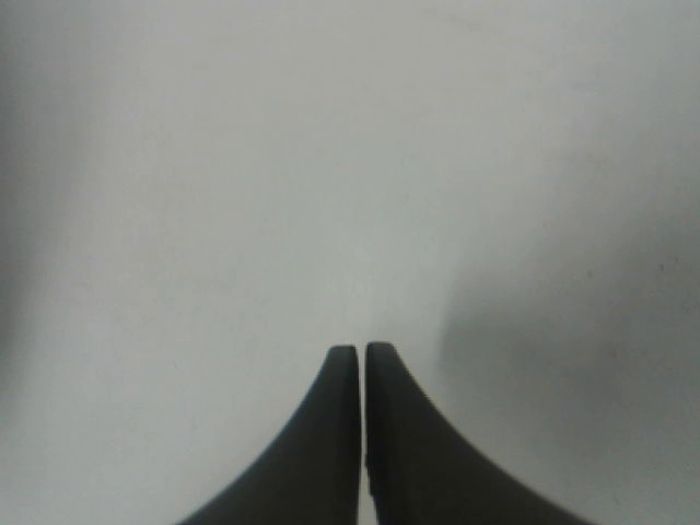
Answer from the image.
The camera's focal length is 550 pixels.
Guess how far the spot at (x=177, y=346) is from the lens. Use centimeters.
20.5 centimeters
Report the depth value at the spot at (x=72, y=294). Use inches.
8.7 inches
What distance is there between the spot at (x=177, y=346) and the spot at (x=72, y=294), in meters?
0.054 meters
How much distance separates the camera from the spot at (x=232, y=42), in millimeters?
204 millimeters
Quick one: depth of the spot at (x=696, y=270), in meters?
0.155 meters
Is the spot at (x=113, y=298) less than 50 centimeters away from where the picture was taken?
yes
